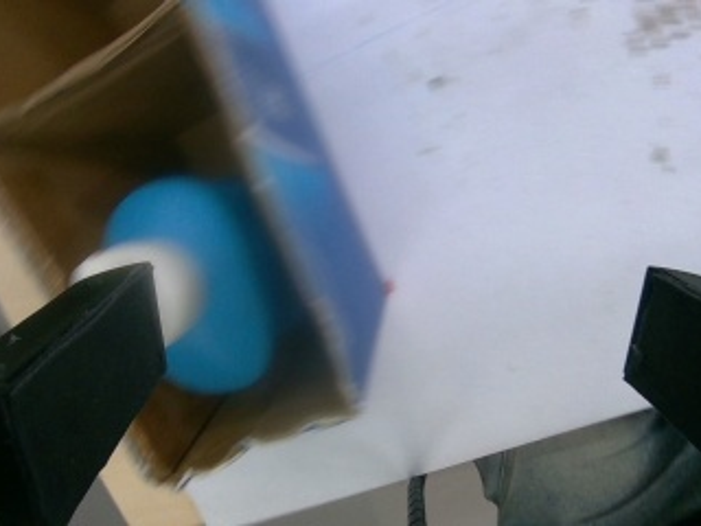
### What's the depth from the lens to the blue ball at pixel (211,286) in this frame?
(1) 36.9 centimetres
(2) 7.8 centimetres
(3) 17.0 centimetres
(3) 17.0 centimetres

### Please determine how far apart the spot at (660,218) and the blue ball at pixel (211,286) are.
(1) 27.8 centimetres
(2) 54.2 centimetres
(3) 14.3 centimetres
(1) 27.8 centimetres

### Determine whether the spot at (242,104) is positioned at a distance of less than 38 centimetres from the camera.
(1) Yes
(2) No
(1) Yes

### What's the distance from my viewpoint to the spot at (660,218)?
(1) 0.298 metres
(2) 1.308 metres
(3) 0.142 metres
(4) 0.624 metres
(1) 0.298 metres

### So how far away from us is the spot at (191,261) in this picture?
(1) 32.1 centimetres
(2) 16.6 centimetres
(2) 16.6 centimetres

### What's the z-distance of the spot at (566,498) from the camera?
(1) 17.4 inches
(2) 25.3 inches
(1) 17.4 inches

